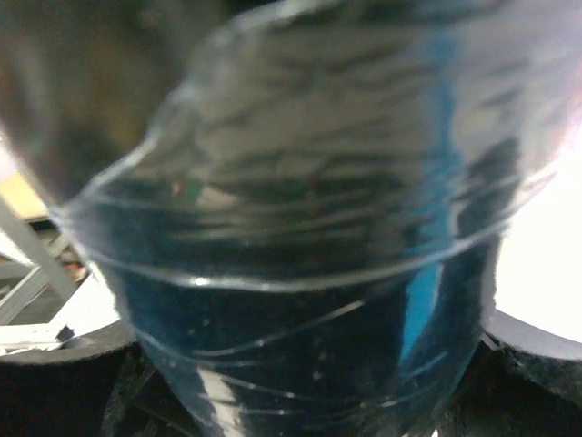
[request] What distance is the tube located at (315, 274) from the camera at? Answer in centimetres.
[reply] 6.0cm.
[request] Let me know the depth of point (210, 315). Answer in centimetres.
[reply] 6.3cm.
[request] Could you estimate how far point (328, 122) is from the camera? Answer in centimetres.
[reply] 5.1cm.
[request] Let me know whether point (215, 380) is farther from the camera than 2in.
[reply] Yep.
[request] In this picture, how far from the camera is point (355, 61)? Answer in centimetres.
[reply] 4.8cm.
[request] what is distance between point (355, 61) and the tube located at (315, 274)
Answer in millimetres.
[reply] 31mm.
